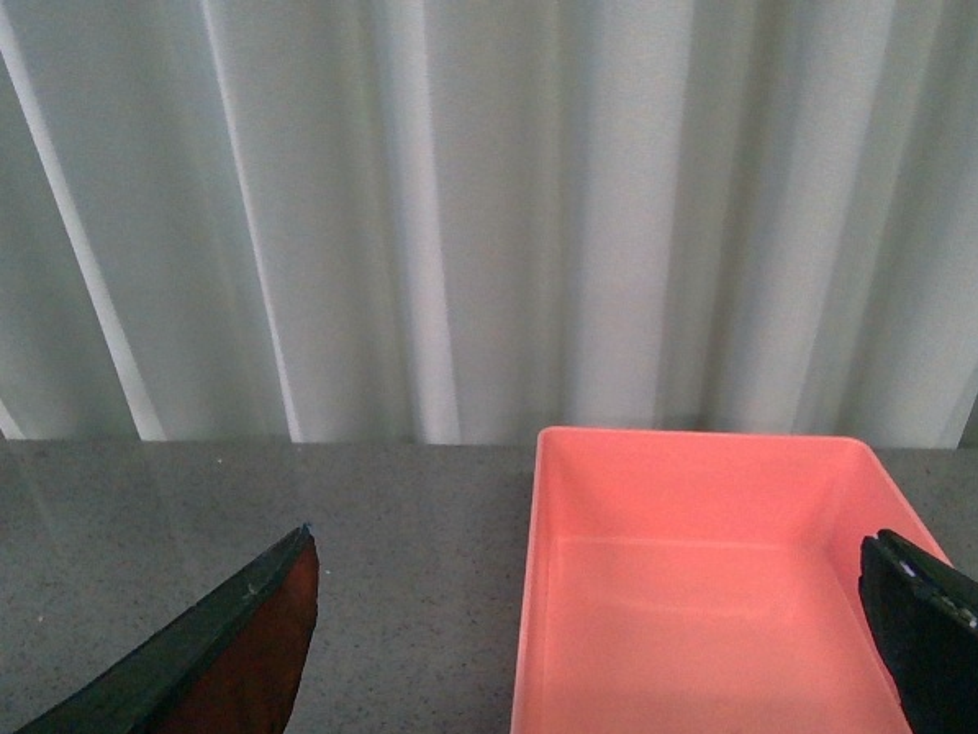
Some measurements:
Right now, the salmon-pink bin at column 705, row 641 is 16 inches from the gripper tips.
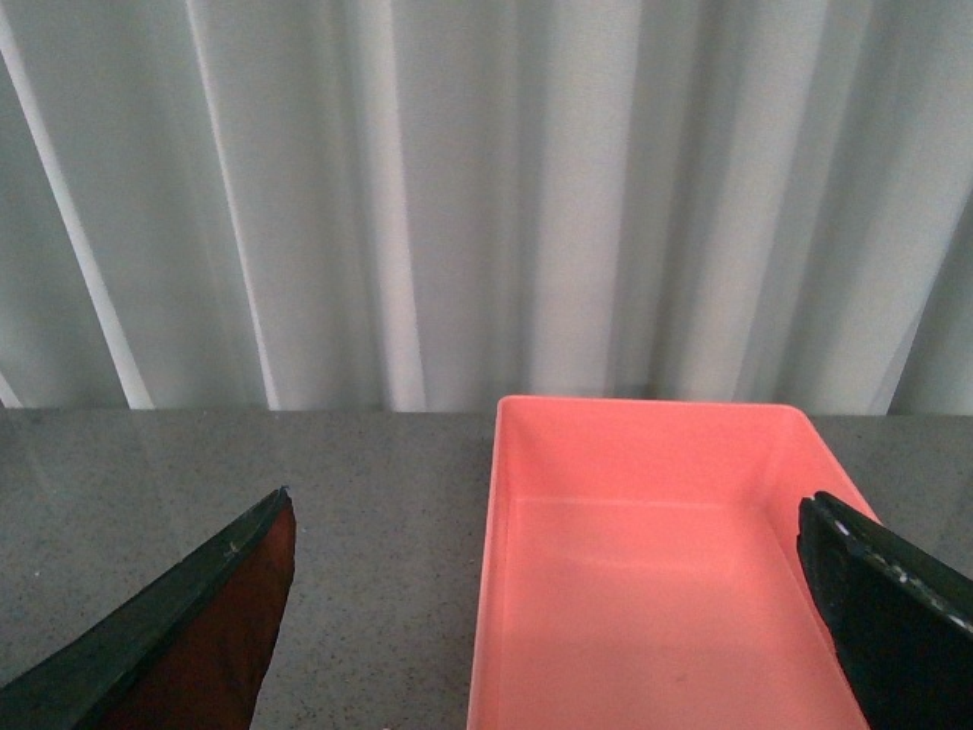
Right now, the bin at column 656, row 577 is 16 inches from the gripper tips.
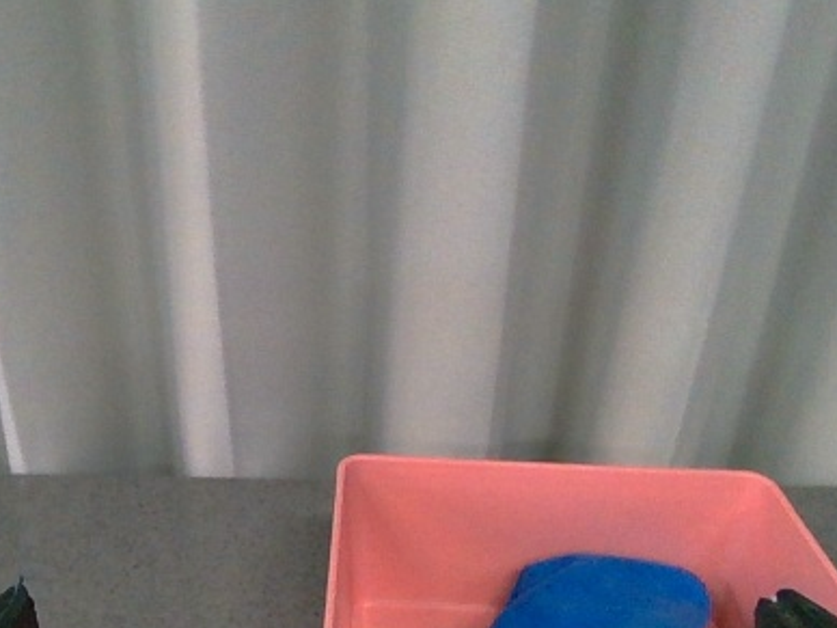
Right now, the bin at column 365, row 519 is 17 inches from the gripper tips.
